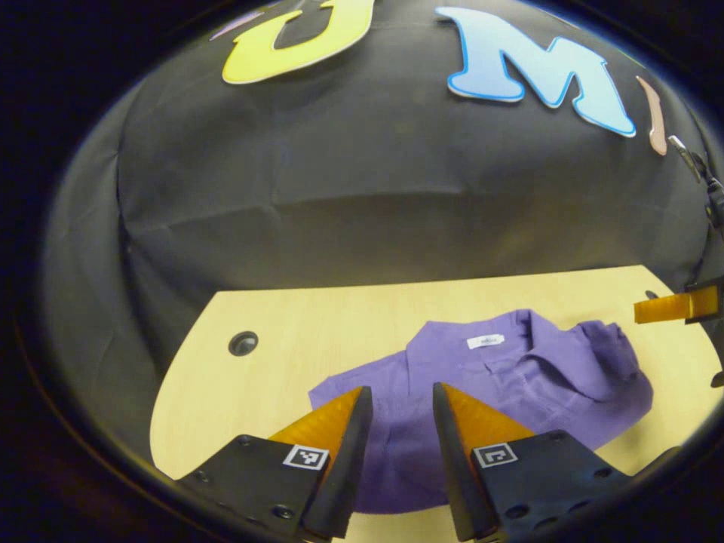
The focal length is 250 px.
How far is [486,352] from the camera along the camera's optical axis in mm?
280

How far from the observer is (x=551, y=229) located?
0.367 m

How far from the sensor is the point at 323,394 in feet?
0.856

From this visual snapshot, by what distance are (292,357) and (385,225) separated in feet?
0.950

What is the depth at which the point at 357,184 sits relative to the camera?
1.234ft

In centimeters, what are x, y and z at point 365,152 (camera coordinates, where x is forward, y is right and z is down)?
(34.8, -0.2, -21.8)

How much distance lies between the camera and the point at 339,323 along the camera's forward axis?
1.274 feet

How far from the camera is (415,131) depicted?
0.319m

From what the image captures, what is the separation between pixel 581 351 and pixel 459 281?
0.917 feet

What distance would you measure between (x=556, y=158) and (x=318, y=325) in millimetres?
544

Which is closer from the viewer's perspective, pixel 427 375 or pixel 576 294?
pixel 427 375

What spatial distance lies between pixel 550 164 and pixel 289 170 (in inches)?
18.38

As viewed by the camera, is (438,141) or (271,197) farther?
(271,197)

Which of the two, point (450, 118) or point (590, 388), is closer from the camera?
point (590, 388)

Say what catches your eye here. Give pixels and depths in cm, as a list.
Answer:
- small white label (485,342): 29.5 cm

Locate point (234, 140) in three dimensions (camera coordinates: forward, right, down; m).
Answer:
(0.362, -0.266, -0.290)

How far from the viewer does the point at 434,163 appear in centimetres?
33.9

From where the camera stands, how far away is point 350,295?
45.4 centimetres
